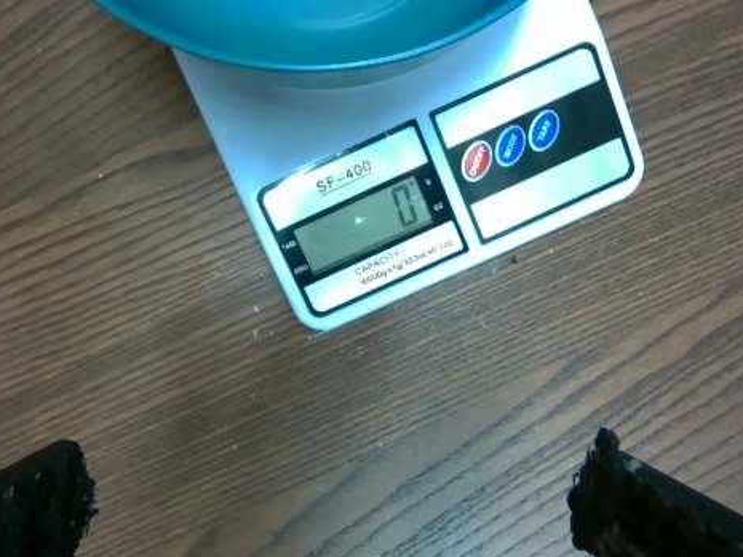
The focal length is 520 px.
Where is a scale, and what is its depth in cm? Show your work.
Position in the image: (403, 174)
Edges: (242, 196), (602, 35)
Span in pixels = √((602 - 242)² + (196 - 35)²) = 394 px
Real span ≈ 15.1 cm
Depth = focal length · real span / span in pixels = 520 · 15.1 / 394 = 19.9 cm
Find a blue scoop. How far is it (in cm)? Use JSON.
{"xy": [266, 34], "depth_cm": 18.4}
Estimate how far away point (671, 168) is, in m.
0.221
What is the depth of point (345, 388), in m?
0.226
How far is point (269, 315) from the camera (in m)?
0.224
